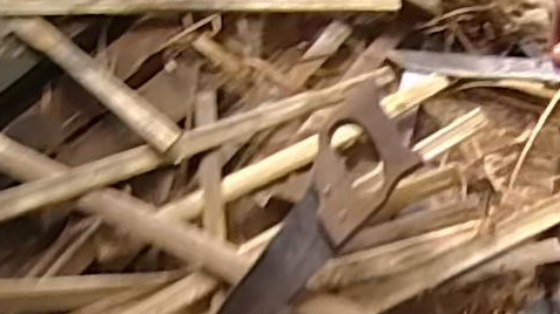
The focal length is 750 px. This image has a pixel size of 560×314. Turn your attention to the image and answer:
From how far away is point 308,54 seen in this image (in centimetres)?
86.7

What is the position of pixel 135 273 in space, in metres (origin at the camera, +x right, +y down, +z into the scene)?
(-0.143, 0.115, 0.741)

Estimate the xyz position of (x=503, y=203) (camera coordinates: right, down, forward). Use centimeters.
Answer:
(23.9, 4.9, 83.4)

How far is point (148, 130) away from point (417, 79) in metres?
0.318

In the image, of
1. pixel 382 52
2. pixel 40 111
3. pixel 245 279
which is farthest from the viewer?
pixel 382 52

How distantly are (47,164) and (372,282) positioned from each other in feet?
1.122

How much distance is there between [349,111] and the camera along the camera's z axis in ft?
2.397

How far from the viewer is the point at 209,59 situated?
31.96 inches

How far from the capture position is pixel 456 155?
84.7cm

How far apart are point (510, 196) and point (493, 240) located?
97 mm

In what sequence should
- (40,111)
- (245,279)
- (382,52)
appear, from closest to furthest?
(245,279) → (40,111) → (382,52)

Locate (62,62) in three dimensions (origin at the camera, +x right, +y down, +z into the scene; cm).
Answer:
(-23.6, -10.3, 80.1)

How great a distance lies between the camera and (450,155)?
2.783 ft

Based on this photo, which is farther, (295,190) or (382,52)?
(382,52)

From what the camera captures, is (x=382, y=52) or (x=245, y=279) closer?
(x=245, y=279)

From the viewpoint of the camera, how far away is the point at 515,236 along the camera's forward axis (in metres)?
0.759

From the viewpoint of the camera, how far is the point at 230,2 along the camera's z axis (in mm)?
843

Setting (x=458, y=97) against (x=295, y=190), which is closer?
(x=295, y=190)

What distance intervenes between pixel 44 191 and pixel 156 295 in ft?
0.492

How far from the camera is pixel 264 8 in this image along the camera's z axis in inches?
33.25

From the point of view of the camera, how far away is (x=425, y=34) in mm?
894

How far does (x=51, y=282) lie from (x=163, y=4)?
0.332m

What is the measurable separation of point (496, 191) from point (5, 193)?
512 mm
